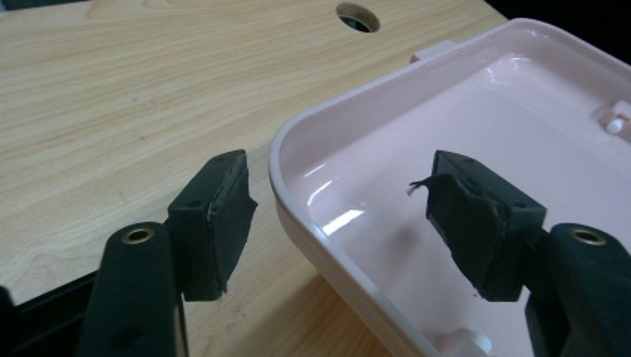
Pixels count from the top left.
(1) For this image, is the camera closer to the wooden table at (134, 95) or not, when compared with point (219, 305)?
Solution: no
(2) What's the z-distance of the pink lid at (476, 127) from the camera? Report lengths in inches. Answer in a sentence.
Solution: The camera sees the pink lid at (476, 127) at a depth of 7.6in.
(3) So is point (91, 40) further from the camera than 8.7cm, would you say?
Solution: yes
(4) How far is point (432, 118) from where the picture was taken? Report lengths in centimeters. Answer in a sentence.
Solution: The range from the camera to point (432, 118) is 19.0cm.
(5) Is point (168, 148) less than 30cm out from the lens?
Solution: yes
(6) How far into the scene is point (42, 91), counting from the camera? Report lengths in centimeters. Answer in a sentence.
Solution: In camera coordinates, point (42, 91) has a depth of 18.7cm.
